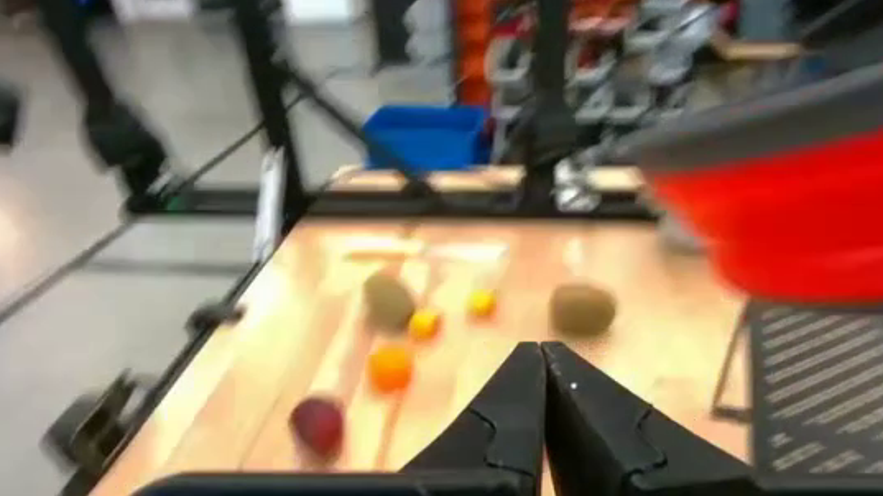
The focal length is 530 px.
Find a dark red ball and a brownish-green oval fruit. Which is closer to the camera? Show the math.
Dark red ball: at (316, 417), depth: about 42.7 cm
Brownish-green oval fruit: at (579, 303), depth: about 54.5 cm
Comparison: 42.7 < 54.5
Answer: dark red ball
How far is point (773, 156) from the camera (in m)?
0.146
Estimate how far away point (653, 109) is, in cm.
225.6
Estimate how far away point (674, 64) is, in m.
2.133
